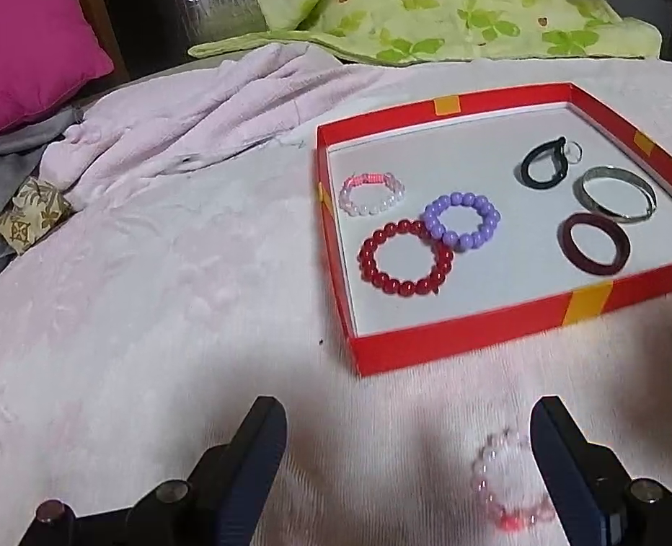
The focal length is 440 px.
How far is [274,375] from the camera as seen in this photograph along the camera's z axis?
24.2cm

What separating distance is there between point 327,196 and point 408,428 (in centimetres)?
18.0

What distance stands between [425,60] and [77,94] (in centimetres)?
59.7

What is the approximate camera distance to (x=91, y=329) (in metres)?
0.312

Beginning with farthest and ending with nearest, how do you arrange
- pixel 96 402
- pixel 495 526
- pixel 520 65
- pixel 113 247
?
pixel 520 65 → pixel 113 247 → pixel 96 402 → pixel 495 526

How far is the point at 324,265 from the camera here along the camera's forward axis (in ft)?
0.988

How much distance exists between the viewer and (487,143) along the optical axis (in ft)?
1.172

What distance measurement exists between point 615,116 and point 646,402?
271 millimetres

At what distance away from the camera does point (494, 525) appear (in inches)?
6.05

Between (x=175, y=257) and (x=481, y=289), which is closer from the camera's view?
(x=481, y=289)

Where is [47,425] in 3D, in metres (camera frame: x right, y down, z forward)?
(-0.208, 0.102, 0.251)

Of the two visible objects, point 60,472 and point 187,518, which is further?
point 60,472

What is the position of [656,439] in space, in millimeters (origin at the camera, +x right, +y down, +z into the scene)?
(145, 77, 154)

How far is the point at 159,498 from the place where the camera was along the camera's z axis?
76 mm

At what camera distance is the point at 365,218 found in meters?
0.316

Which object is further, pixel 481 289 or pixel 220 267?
pixel 220 267

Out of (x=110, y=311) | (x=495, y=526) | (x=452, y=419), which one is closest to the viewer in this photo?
(x=495, y=526)

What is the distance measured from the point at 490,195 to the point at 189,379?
0.239 meters

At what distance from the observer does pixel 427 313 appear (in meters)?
0.240

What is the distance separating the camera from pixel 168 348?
0.275 meters

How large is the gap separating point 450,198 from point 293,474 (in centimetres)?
20.8

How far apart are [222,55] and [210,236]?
1.427 feet

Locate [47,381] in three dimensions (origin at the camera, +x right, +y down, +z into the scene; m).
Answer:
(-0.227, 0.079, 0.283)
